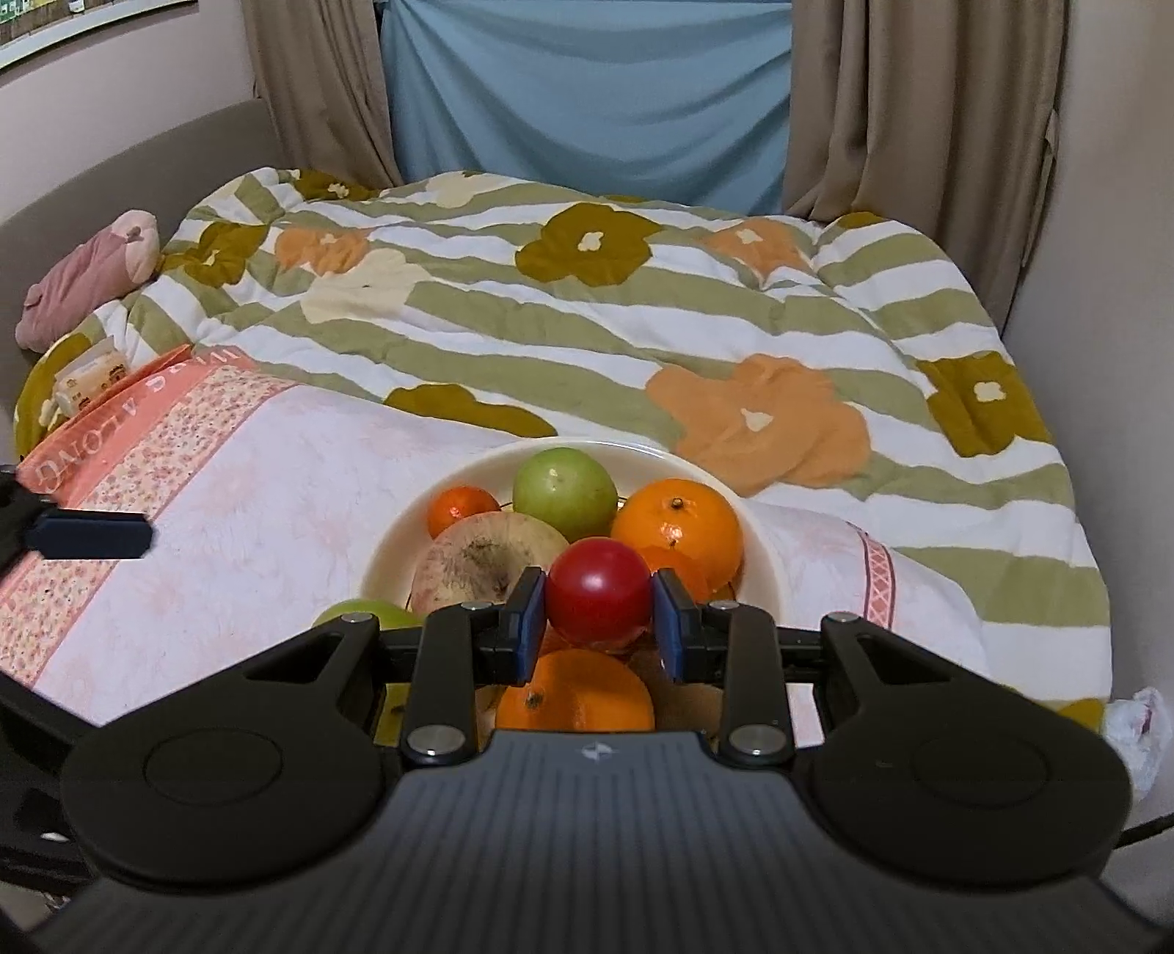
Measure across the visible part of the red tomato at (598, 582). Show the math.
Real size ~ 2.9 cm
Opposite edges: (598, 537), (598, 648)
Size in the image = 648 - 537 = 111 px
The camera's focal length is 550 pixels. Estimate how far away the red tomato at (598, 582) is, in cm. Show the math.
Depth = focal length * real size / size in the image = 550 * 2.9 / 111 = 14.4 cm
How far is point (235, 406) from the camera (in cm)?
39.6
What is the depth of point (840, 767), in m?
0.049
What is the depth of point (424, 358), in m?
0.773
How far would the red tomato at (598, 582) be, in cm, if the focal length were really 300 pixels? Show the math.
Depth = focal length * real size / size in the image = 300 * 2.9 / 111 = 7.8 cm
